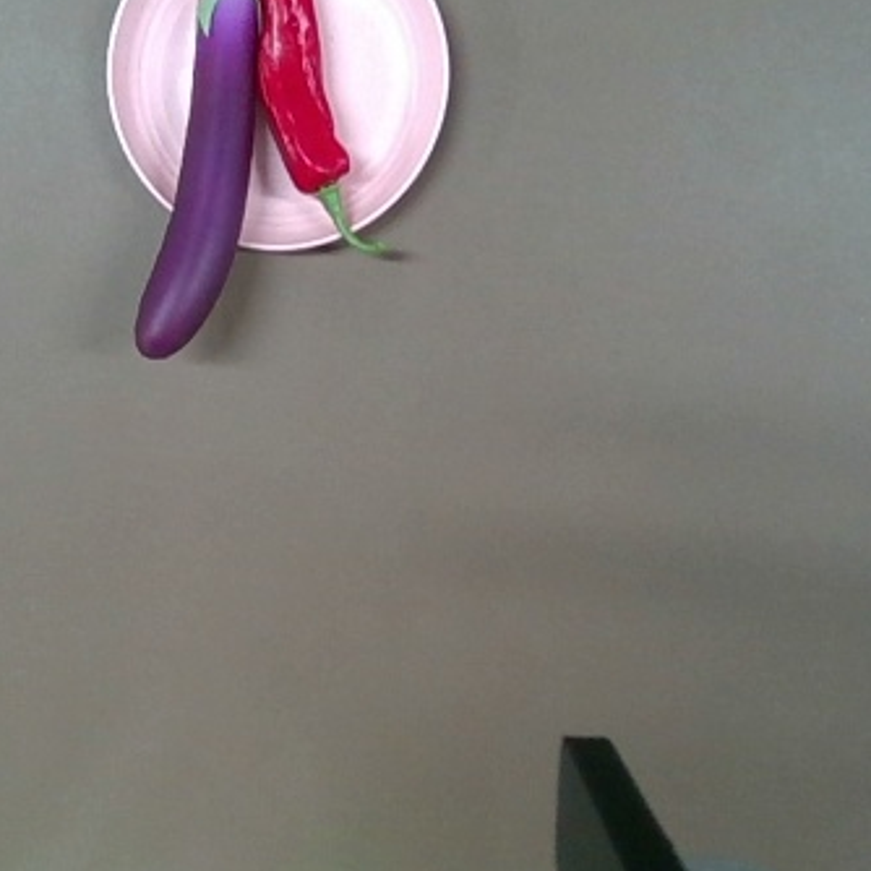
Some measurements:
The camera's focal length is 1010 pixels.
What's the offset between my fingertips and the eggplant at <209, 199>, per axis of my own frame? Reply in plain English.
To get to the eggplant at <209, 199>: 0.055m left, 0.145m up and 0.407m forward.
